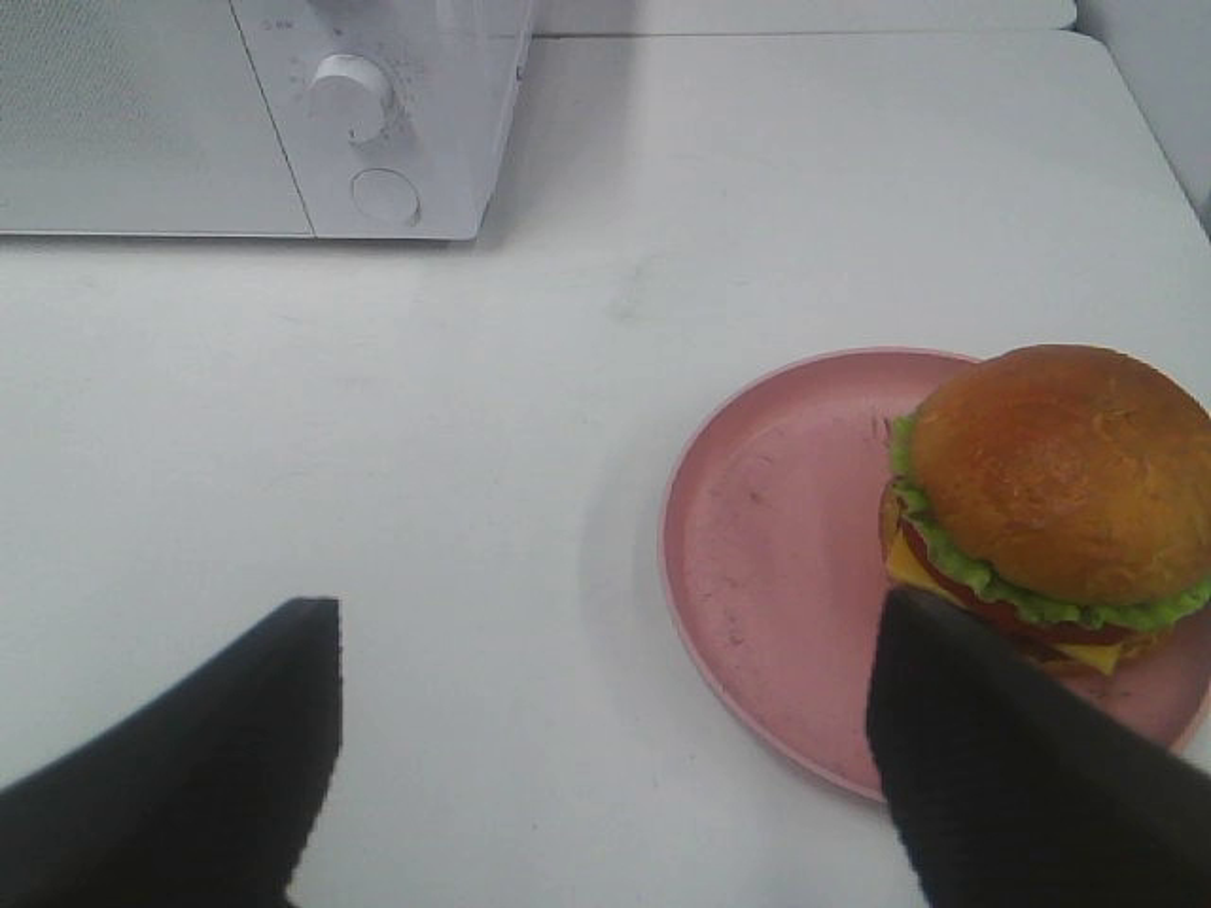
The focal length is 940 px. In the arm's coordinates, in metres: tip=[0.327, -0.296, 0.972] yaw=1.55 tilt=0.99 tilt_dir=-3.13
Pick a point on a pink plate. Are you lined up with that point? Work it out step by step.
Pink plate: pixel (757, 547)
Spot straight below the gripper: below the image
Offset right in the image: about 0.059 m
Offset up in the image: about 0.144 m
Image right, in the arm's axes = (cos(yaw), sin(yaw)) = (cos(1.55), sin(1.55)) = (0.021, 1.000)
Image up, in the arm's axes = (-sin(yaw), cos(yaw)) = (-1.000, 0.021)
Move = offset right * image right + offset up * image up = 0.059 * (0.021, 1.000) + 0.144 * (-1.000, 0.021) = (-0.143, 0.062) m
Target = tip + move = (0.327, -0.296) + (-0.143, 0.062) = (0.184, -0.234) m
Distance to move = sqrt((-0.143)^2 + 0.062^2) = 0.156 m
Lined up (within 0.02 m)? 0.156 >= 0.02, so no
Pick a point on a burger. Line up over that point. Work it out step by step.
Burger: pixel (1060, 492)
Spot straight below the gripper: below the image
Offset right in the image: about 0.142 m
Offset up in the image: about 0.111 m
Image right, in the arm's axes = (cos(yaw), sin(yaw)) = (cos(1.55), sin(1.55)) = (0.021, 1.000)
Image up, in the arm's axes = (-sin(yaw), cos(yaw)) = (-1.000, 0.021)
Move = offset right * image right + offset up * image up = 0.142 * (0.021, 1.000) + 0.111 * (-1.000, 0.021) = (-0.108, 0.144) m
Target = tip + move = (0.327, -0.296) + (-0.108, 0.144) = (0.219, -0.152) m
Distance to move = sqrt((-0.108)^2 + 0.144^2) = 0.180 m
Lined up already (within 0.02 m)? 0.180 >= 0.02, so no
